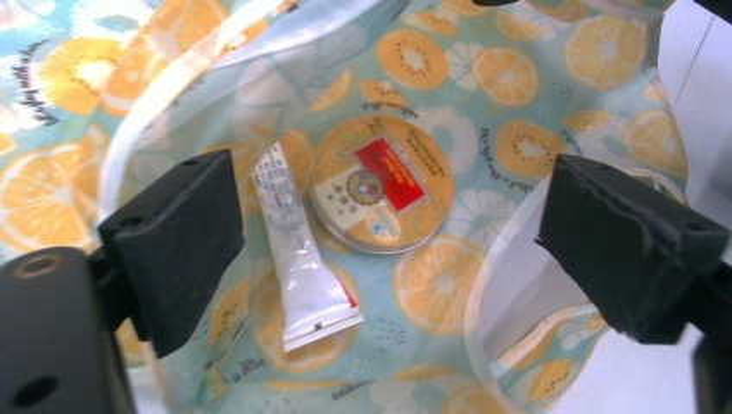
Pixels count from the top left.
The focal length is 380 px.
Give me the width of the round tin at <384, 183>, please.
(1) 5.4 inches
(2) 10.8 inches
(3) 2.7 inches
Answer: (3) 2.7 inches
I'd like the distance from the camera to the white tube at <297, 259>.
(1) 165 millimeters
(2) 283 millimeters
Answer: (1) 165 millimeters
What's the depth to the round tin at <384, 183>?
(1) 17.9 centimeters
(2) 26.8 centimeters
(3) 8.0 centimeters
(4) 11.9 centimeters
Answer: (1) 17.9 centimeters
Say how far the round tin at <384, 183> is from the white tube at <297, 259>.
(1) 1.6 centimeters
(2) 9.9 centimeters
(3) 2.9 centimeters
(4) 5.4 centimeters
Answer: (4) 5.4 centimeters
